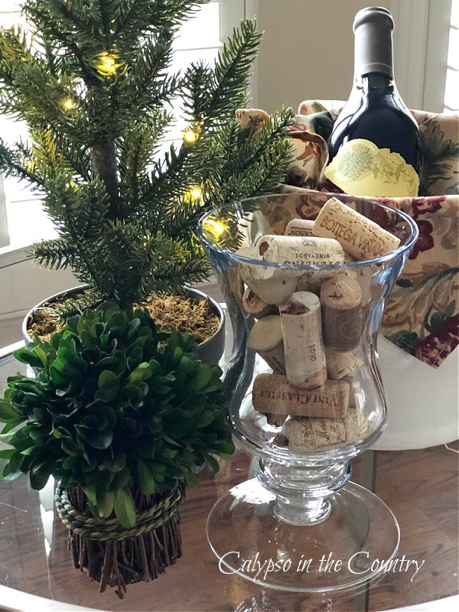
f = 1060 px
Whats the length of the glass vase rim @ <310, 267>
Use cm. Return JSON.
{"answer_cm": 11.4}
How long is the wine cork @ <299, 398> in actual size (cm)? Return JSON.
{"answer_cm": 5.4}
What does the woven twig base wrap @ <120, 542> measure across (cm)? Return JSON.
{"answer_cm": 6.2}
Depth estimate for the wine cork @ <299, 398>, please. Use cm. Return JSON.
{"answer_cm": 58.9}
